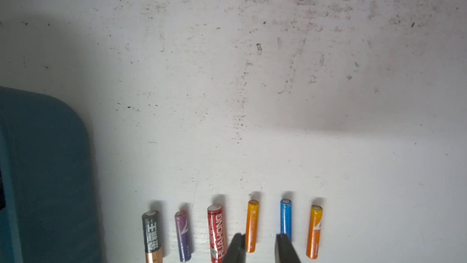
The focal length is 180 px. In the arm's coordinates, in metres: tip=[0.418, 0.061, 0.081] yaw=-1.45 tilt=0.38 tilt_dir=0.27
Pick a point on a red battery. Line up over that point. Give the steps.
Red battery: at (218, 252)
Going straight down, the gripper lands at: (260, 191)
Gap right in the image ~ -0.037 m
Gap up in the image ~ -0.049 m
Image right, in the arm's axes = (cos(yaw), sin(yaw)) = (cos(-1.45), sin(-1.45)) = (0.121, -0.993)
Image up, in the arm's axes = (-sin(yaw), cos(yaw)) = (0.993, 0.121)
Move = gap right * image right + gap up * image up = -0.037 * (0.121, -0.993) + (-0.049) * (0.993, 0.121) = (-0.053, 0.031) m
Target = tip + move = (0.418, 0.061) + (-0.053, 0.031) = (0.365, 0.092) m
Distance to move = sqrt((-0.053)**2 + 0.031**2) = 0.061 m
Lined up already (within 0.02 m)? 0.061 >= 0.02, so no
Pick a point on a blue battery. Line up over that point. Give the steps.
Blue battery: at (285, 203)
Going straight down, the gripper lands at: (260, 191)
Gap right in the image ~ 0.021 m
Gap up in the image ~ -0.007 m
Image right, in the arm's axes = (cos(yaw), sin(yaw)) = (cos(-1.45), sin(-1.45)) = (0.121, -0.993)
Image up, in the arm's axes = (-sin(yaw), cos(yaw)) = (0.993, 0.121)
Move = gap right * image right + gap up * image up = 0.021 * (0.121, -0.993) + (-0.007) * (0.993, 0.121) = (-0.004, -0.022) m
Target = tip + move = (0.418, 0.061) + (-0.004, -0.022) = (0.414, 0.039) m
Distance to move = sqrt((-0.004)**2 + (-0.022)**2) = 0.022 m
Lined up already (within 0.02 m)? 0.022 >= 0.02, so no
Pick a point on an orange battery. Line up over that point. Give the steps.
Orange battery: at (316, 212)
Going straight down, the gripper lands at: (260, 191)
Gap right in the image ~ 0.049 m
Gap up in the image ~ -0.013 m
Image right, in the arm's axes = (cos(yaw), sin(yaw)) = (cos(-1.45), sin(-1.45)) = (0.121, -0.993)
Image up, in the arm's axes = (-sin(yaw), cos(yaw)) = (0.993, 0.121)
Move = gap right * image right + gap up * image up = 0.049 * (0.121, -0.993) + (-0.013) * (0.993, 0.121) = (-0.007, -0.050) m
Target = tip + move = (0.418, 0.061) + (-0.007, -0.050) = (0.411, 0.011) m
Distance to move = sqrt((-0.007)**2 + (-0.050)**2) = 0.050 m
Lined up already (within 0.02 m)? 0.050 >= 0.02, so no
